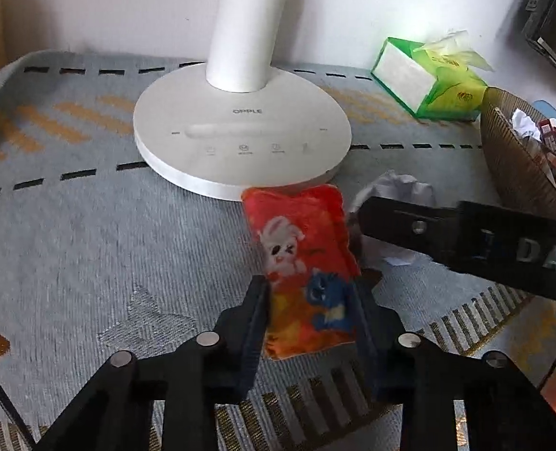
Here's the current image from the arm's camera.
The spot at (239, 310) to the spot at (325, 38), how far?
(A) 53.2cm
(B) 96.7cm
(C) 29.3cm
C
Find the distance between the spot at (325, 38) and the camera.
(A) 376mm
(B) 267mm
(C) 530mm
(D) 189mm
B
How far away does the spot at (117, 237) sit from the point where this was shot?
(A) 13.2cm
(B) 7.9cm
A
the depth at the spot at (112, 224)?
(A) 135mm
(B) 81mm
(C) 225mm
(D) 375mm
A
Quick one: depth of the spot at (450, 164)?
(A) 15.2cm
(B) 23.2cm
B
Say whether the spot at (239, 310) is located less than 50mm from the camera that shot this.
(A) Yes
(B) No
B
